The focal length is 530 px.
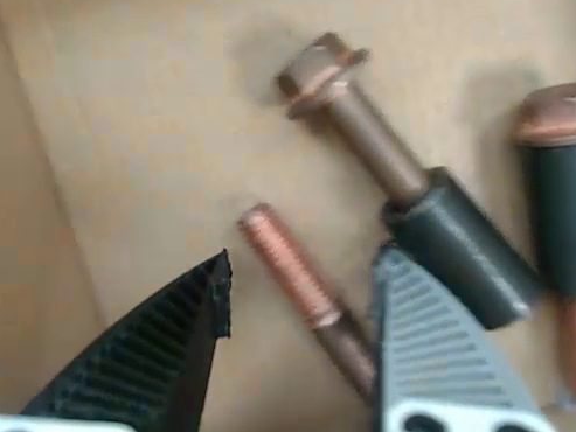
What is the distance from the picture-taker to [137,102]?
0.12m

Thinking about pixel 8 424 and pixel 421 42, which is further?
pixel 421 42

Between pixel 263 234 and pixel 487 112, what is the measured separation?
0.06m

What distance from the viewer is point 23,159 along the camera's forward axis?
11.5cm

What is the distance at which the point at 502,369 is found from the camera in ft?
0.29

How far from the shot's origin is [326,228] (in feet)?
0.42

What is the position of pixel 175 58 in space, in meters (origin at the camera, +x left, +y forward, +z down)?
(0.026, 0.118, -0.036)

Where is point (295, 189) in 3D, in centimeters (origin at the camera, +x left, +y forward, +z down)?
(-0.2, 12.6, -0.6)

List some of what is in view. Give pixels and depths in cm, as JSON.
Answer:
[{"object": "bare copper bolt", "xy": [298, 279], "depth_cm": 12.5}, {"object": "box floor", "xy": [144, 120], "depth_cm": 12.2}]

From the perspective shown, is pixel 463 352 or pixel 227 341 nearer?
pixel 463 352

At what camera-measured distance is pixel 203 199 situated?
126 mm

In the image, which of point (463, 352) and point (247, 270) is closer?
point (463, 352)

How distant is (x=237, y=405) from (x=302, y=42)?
3.65 inches

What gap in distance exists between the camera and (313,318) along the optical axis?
127 millimetres

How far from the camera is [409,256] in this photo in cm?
12.3

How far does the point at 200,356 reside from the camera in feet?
0.34

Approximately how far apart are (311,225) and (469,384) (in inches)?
2.10

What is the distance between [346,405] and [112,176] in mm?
83
